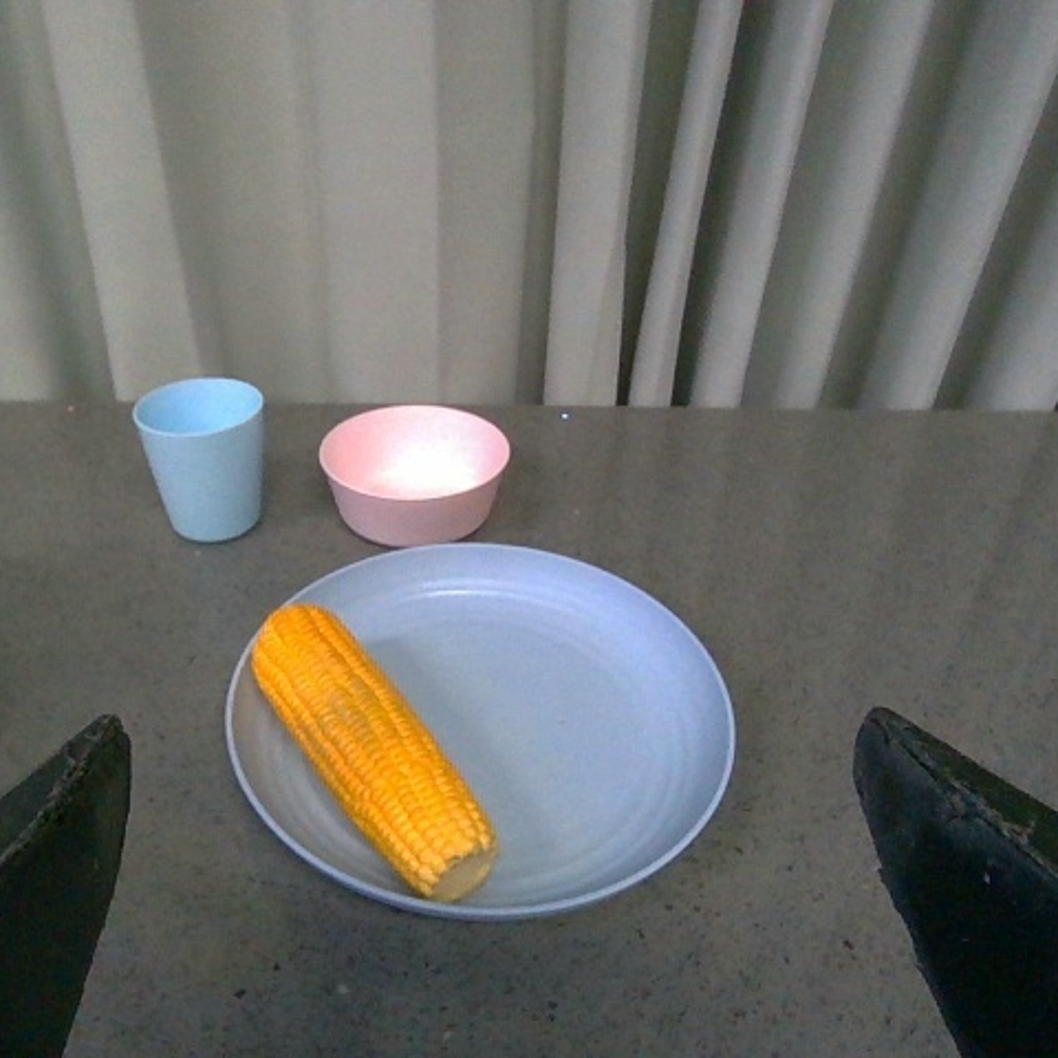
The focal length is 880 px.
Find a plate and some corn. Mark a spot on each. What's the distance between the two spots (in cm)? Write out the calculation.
Plate: at (571, 695), depth ~ 43.0 cm
Corn: at (360, 732), depth ~ 35.1 cm
Difference in the image plane ~ 9.8 cm
Depth difference = 43.0 - 35.1 = 7.9 cm
Straight-line distance = sqrt(difference in the image plane**2 + depth difference**2) = sqrt(9.8**2 + 7.9**2) = 12.6 cm
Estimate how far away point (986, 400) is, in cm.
70.7
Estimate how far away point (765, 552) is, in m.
0.540
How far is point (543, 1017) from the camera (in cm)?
30.4
